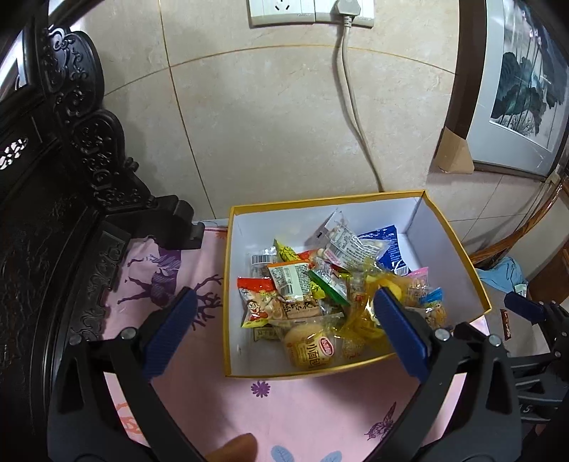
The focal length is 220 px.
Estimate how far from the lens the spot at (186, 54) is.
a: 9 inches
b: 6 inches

a

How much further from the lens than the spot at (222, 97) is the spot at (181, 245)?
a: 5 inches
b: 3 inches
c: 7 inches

a

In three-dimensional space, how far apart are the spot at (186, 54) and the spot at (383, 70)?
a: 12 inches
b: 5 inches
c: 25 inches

a

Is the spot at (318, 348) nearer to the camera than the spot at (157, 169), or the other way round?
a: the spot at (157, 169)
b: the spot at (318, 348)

b

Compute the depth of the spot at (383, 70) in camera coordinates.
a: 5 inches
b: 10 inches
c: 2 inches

b

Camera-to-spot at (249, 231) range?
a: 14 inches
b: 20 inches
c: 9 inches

a

